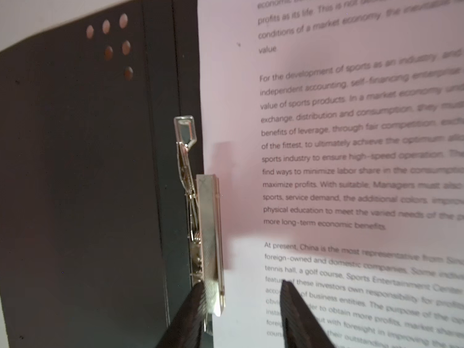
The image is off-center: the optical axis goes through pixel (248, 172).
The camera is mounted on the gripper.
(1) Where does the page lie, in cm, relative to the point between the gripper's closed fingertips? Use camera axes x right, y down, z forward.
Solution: (6.4, -8.4, 0.3)
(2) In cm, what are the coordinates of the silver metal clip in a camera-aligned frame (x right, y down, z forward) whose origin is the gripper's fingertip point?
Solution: (-2.1, -4.1, 2.5)
